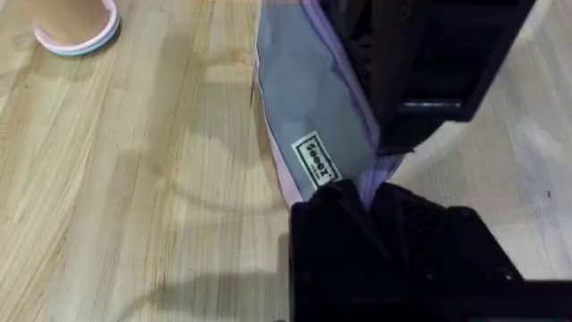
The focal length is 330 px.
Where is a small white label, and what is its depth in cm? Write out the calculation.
Position in the image: (318, 165)
Edge pixels: (304, 167), (328, 154)
Span in the image = sqrt((328 - 304)^2 + (167 - 154)^2) = 27 px
Real span ≈ 1.9 cm
Depth = focal length * real span / span in the image = 330 * 1.9 / 27 = 23.2 cm
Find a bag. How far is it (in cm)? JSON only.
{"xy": [323, 125], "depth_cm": 21.5}
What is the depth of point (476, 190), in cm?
26.4
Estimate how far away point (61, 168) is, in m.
0.274
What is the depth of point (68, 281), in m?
0.239
